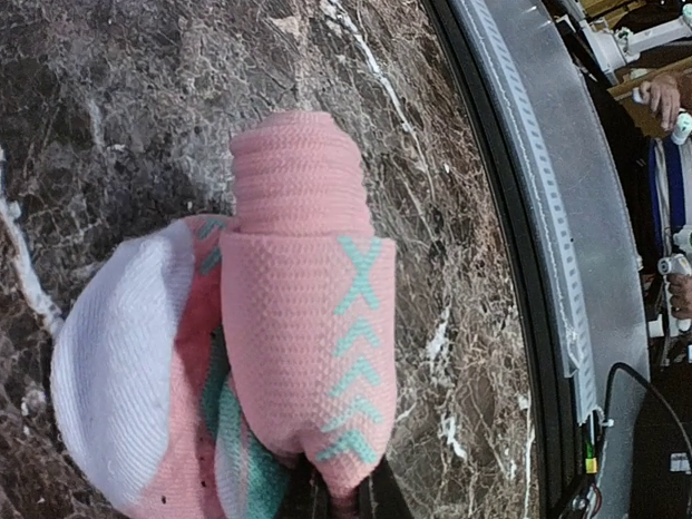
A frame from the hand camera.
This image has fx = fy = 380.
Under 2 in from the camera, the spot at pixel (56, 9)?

Nope.

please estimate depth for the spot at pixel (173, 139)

Approx. 107 mm.

